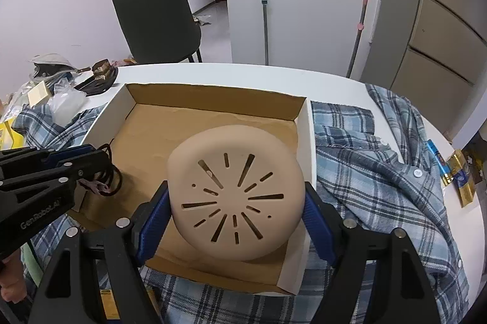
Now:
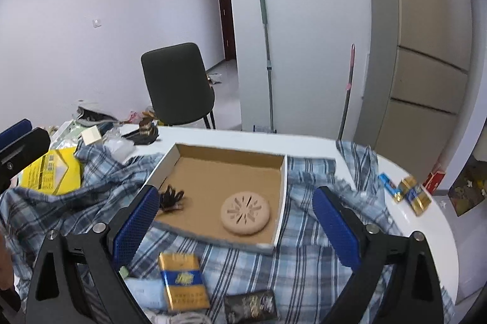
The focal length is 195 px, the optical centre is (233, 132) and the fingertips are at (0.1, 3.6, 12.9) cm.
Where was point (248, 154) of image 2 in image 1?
[239, 93]
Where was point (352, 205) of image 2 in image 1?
[414, 193]
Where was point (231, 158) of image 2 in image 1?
[210, 101]
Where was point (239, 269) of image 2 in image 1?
[227, 312]
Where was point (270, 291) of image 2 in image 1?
out of view
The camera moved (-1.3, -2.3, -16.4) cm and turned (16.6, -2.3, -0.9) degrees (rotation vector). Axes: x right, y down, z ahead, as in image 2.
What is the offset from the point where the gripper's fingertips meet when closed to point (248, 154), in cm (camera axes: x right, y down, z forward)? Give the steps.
Same point in image 1: (239, 93)
Lens distortion: small
Corrected for the turn = (239, 93) rotated by (-16.6, 2.3, 0.9) degrees = (247, 150)
Parallax in y = 150 - 154 = -4 px, too small to triangulate
Depth by eye: about 37.7 cm
Right of the camera = (x - centre x) * depth / focal length = (248 - 233) * 37.7 / 195 = 2.9 cm
Down from the camera = (y - centre y) * depth / focal length = (154 - 132) * 37.7 / 195 = 4.3 cm
From the fingertips = (right, down, depth) - fingertips = (2.9, 4.3, 37.7) - (0.1, 3.6, 12.9) = (2.8, 0.7, 24.8) cm
If I closed now, would that point be between the fingertips? no
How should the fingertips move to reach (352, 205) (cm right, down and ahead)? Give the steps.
Same point in image 1: (414, 193)
Lens distortion: too large to triangulate
Depth by eye: about 25.3 cm
Right of the camera: about 18.9 cm
Down from the camera: about 11.7 cm
From the fingertips = (right, down, depth) - fingertips = (18.9, 11.7, 25.3) - (0.1, 3.6, 12.9) = (18.8, 8.1, 12.4) cm
If I closed now, would that point be between the fingertips? no
